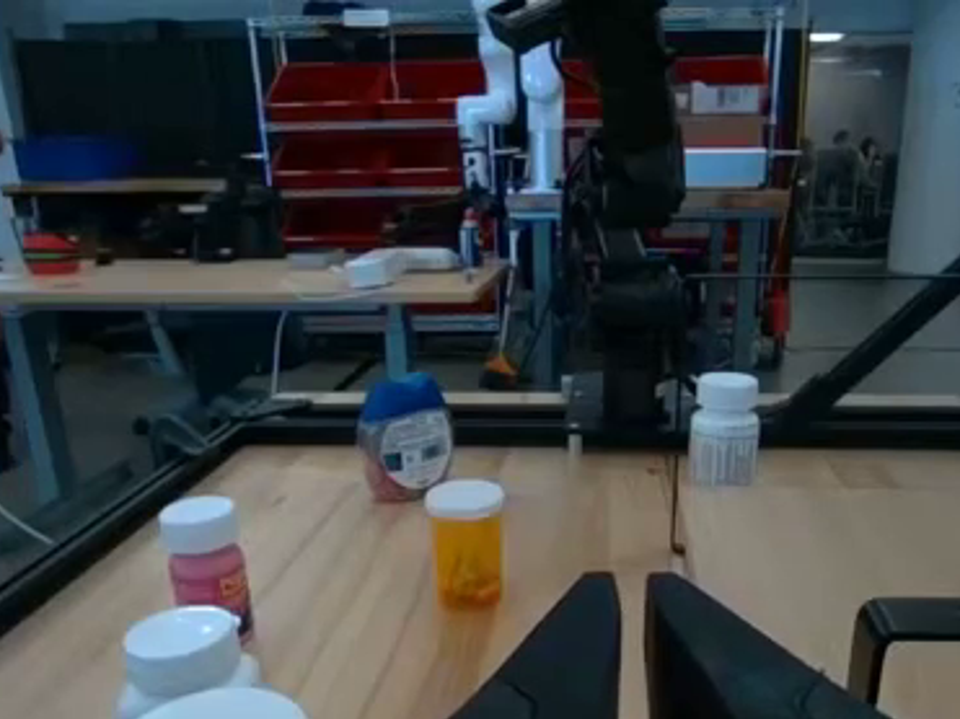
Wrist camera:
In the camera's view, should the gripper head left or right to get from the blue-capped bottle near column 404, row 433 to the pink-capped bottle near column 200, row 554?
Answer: left
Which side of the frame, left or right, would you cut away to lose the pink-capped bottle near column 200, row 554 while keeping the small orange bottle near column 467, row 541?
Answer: left
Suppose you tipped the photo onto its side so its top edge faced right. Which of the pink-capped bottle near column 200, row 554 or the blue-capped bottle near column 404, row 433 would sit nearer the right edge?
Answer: the blue-capped bottle
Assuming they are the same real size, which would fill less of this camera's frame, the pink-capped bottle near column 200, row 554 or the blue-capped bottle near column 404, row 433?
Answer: the blue-capped bottle
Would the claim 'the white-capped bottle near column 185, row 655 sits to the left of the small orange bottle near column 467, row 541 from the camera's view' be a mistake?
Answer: no
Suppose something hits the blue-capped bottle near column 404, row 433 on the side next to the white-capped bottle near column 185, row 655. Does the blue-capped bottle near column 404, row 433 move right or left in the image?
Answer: right
